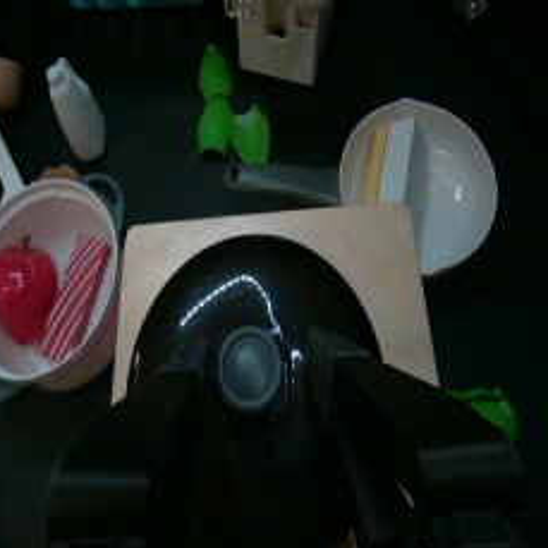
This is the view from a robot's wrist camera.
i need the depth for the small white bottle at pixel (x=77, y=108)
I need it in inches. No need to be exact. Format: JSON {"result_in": 12}
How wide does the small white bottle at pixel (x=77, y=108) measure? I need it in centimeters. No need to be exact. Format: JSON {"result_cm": 3}
